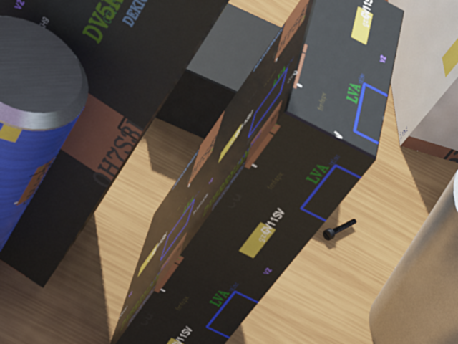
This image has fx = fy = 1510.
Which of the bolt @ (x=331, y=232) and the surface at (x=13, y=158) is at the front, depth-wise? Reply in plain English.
Of the bolt @ (x=331, y=232) and the surface at (x=13, y=158), the lower depth value goes to the surface at (x=13, y=158).

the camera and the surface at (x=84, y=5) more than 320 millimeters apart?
yes

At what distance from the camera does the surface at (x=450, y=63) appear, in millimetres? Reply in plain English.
The surface at (x=450, y=63) appears at a camera distance of 791 millimeters.

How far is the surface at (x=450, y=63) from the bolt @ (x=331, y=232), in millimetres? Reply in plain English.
The real-world distance between the surface at (x=450, y=63) and the bolt @ (x=331, y=232) is approximately 117 millimeters.

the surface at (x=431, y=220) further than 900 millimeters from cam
no

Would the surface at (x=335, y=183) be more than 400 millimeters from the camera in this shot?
yes

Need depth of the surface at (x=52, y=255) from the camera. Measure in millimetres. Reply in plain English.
From the viewpoint of this photo, the surface at (x=52, y=255) is 639 millimeters away.

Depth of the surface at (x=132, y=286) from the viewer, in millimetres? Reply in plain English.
The camera is separated from the surface at (x=132, y=286) by 668 millimeters.

